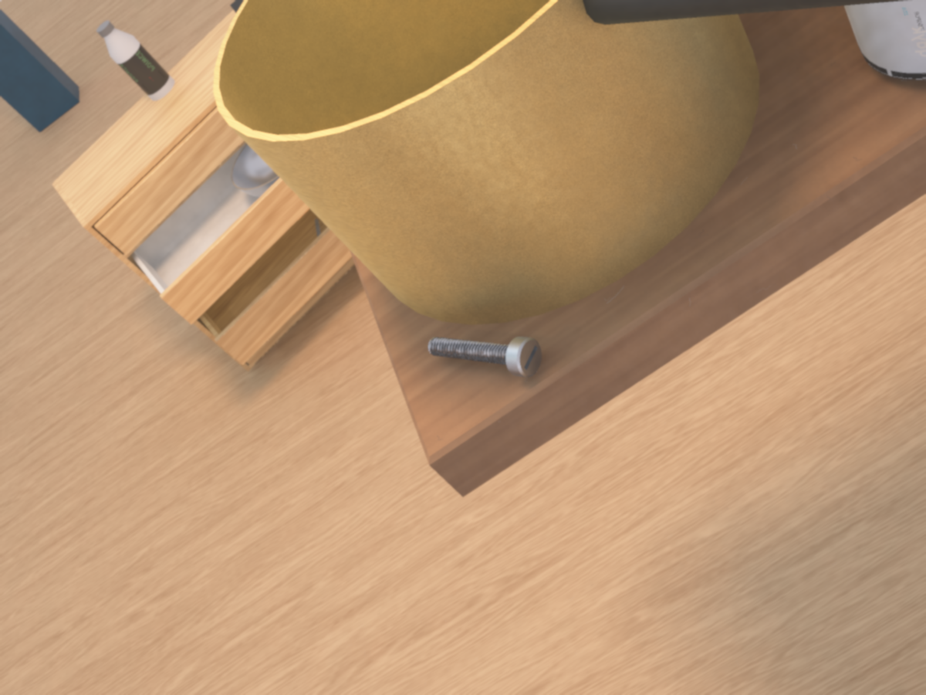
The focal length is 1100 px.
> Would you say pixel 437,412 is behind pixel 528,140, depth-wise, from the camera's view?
Yes.
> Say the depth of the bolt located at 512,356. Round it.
0.42 m.
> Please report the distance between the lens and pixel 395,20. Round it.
0.54 m.
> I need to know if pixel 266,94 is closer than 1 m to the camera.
Yes.
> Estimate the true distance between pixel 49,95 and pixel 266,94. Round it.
3.36 m.
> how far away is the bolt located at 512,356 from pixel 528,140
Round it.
0.08 m.
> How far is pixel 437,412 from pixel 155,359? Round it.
2.08 m.
